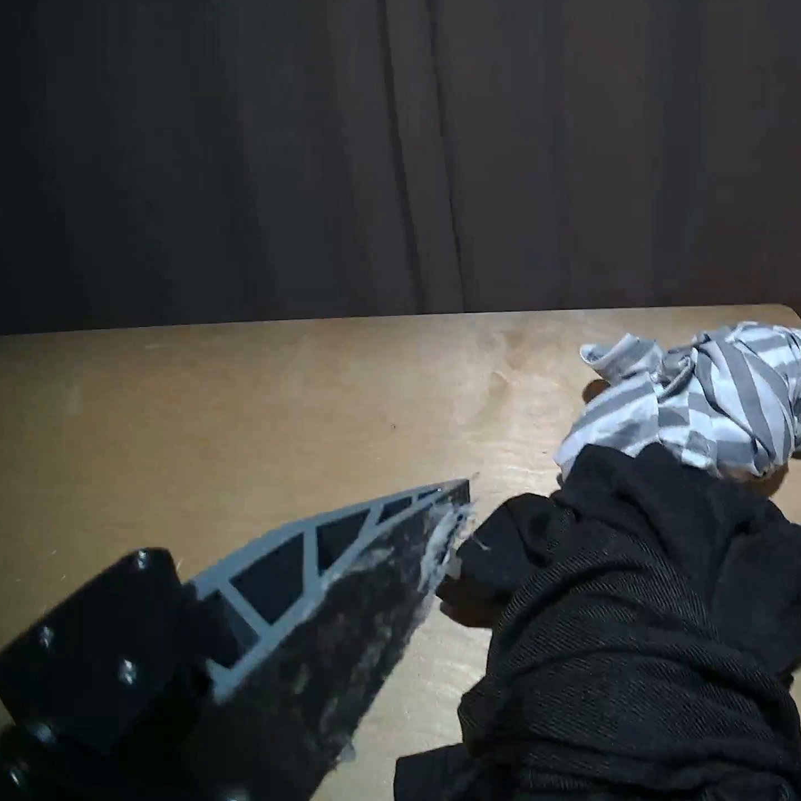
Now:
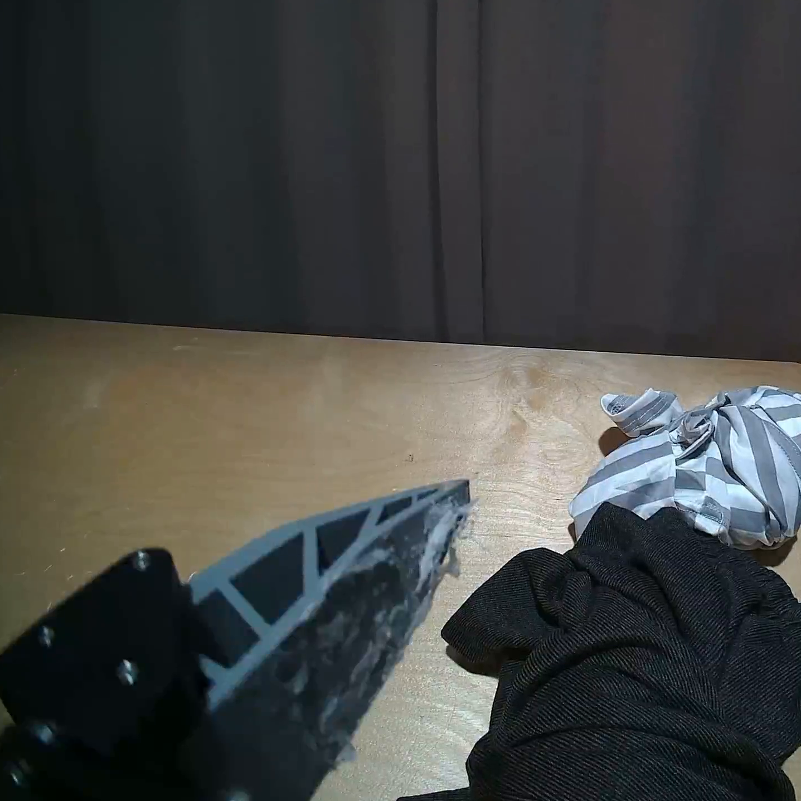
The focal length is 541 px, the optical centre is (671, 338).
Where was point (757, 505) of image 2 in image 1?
[743, 436]
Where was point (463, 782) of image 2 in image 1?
[459, 733]
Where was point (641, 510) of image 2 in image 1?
[626, 449]
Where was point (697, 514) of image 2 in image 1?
[683, 449]
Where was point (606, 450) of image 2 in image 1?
[588, 399]
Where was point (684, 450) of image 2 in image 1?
[665, 387]
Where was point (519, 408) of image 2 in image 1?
[500, 370]
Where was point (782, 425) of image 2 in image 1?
[763, 356]
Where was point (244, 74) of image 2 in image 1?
[197, 71]
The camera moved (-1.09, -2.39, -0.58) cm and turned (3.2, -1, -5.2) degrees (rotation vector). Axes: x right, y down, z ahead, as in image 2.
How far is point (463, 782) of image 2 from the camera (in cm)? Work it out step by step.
Match in image 1: (459, 733)
Lens distortion: too large to triangulate
Depth by eye ≈ 23.8 cm
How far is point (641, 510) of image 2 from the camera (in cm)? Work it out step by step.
Match in image 1: (626, 449)
Lens distortion: small
Without the rotation = (626, 449) rotated by (-3.2, 1, 5.2) degrees = (624, 476)
Shift in y = 476 − 510 = -34 px
Pixels from centre = 476 − 338 = 138 px
Depth = (focal length × move down − pixels from centre × move ahead) ÷ shift = (541 × (-2.39) − 138 × (-0.58)) ÷ (-34) = (-1292.99 − (-80.04)) ÷ (-34) = -1212.95 ÷ (-34) = 35.7 cm
